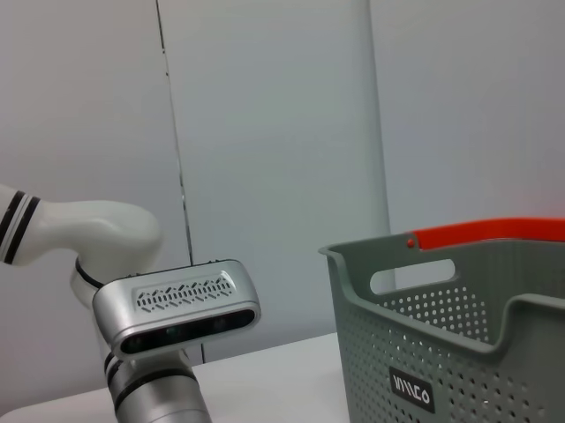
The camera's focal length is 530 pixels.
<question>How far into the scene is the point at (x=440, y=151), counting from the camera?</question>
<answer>The estimated depth of the point at (x=440, y=151) from the camera is 79.4 cm.</answer>
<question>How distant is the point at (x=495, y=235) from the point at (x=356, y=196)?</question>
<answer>The segment joining the point at (x=356, y=196) and the point at (x=495, y=235) has a length of 34.2 cm.</answer>
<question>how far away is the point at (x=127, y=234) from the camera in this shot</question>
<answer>In this image, the depth of the point at (x=127, y=234) is roughly 52.6 cm.</answer>
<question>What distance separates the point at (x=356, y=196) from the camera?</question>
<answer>The depth of the point at (x=356, y=196) is 94.6 cm.</answer>
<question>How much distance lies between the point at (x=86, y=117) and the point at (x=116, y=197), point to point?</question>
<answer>The distance of the point at (x=86, y=117) from the point at (x=116, y=197) is about 12.7 cm.</answer>
